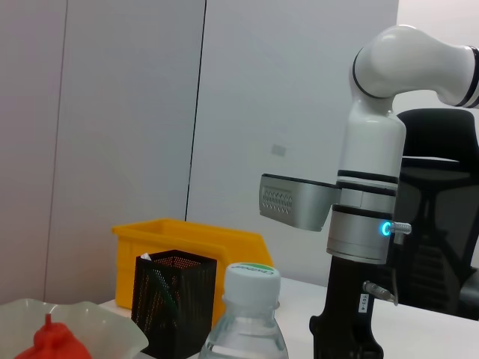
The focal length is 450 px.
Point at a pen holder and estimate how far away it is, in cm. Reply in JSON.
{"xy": [174, 291], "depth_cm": 50.6}
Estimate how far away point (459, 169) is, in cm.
162.7
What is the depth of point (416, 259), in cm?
163.7
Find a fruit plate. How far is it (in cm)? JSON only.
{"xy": [110, 336], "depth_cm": 47.9}
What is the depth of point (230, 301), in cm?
25.0
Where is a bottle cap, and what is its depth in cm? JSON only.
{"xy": [251, 284], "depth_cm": 24.4}
